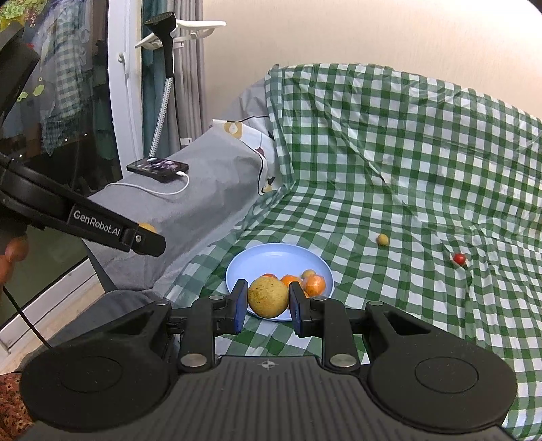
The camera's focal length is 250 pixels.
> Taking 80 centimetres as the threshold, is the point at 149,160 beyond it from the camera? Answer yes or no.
no
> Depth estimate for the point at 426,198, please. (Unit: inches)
26.5 inches
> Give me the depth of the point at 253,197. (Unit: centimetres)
75.9 centimetres
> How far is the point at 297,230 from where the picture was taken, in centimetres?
59.5 centimetres
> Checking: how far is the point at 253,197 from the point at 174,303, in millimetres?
435 millimetres
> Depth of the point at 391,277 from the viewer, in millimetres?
484 millimetres
